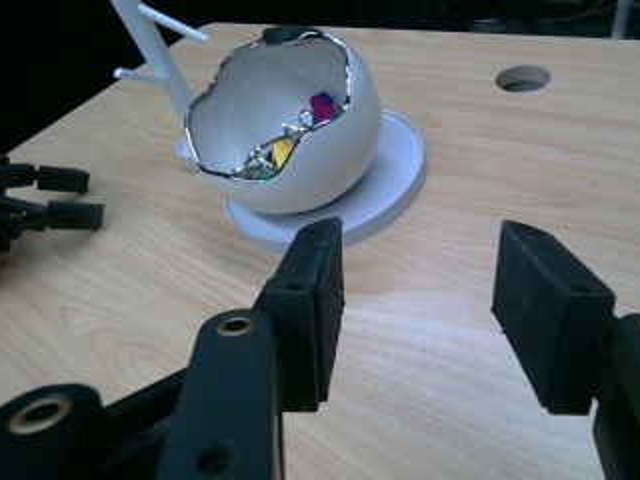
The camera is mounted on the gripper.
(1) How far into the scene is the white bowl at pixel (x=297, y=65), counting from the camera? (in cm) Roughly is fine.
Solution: 33 cm
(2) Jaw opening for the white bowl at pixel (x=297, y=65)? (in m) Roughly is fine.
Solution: 0.12 m
